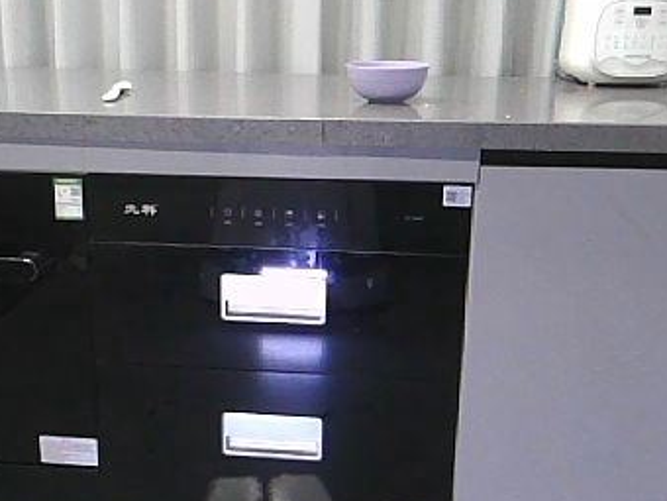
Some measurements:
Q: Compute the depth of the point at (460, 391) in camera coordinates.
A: Approximately 1511 mm
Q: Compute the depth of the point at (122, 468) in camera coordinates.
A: Approximately 1601 mm
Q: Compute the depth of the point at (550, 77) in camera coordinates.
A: Approximately 1966 mm
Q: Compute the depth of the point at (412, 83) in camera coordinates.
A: Approximately 1534 mm
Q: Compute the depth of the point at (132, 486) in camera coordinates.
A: Approximately 1609 mm
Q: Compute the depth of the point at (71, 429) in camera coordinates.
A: Approximately 1583 mm
